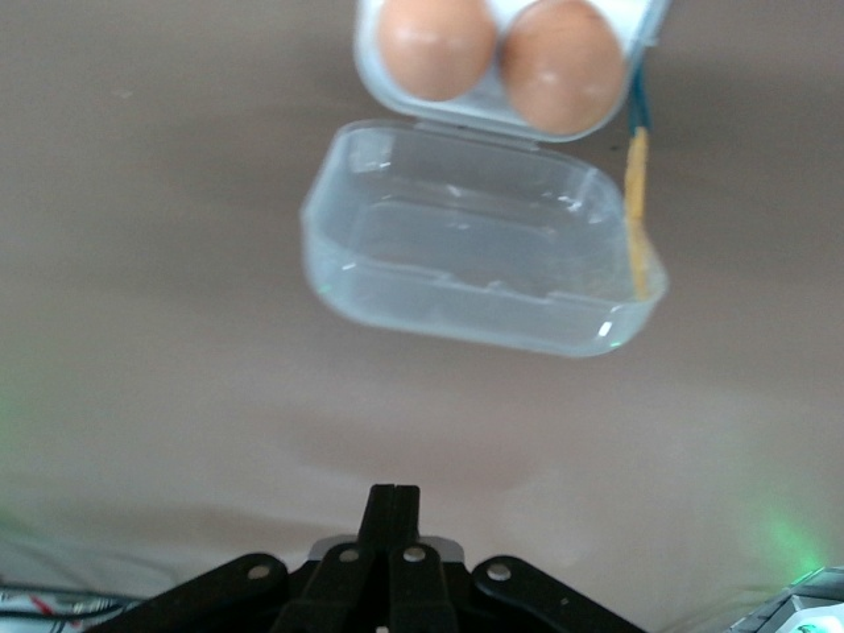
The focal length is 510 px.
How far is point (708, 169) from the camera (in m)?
0.244
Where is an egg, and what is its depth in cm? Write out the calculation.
Position in the image: (435, 42)
Edges: (379, 50), (493, 50)
Size in pixels = 493 - 379 = 114 px
True size ≈ 4.0 cm
Distance = focal length · true size / size in pixels = 510 · 4.0 / 114 = 17.9 cm
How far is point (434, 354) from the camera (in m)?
0.326
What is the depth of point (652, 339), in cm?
31.4
